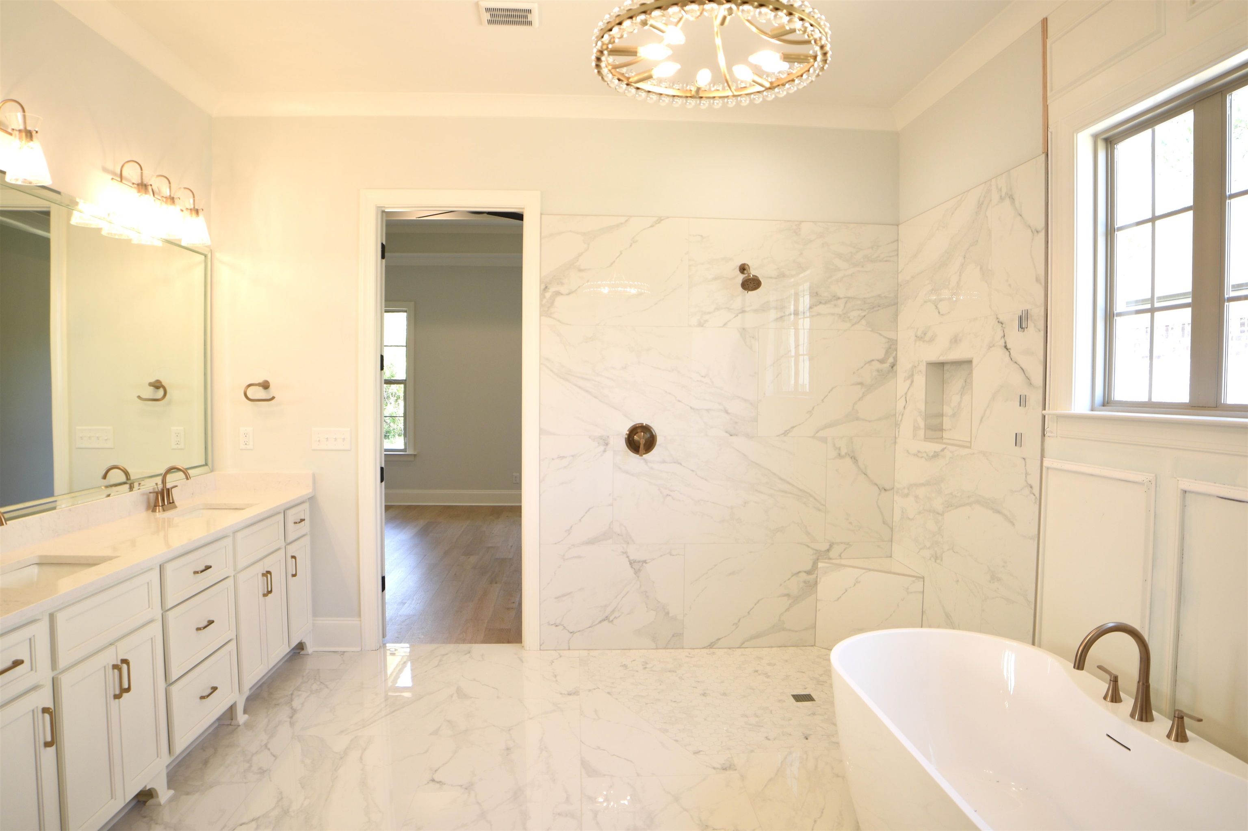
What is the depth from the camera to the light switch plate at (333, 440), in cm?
390.7
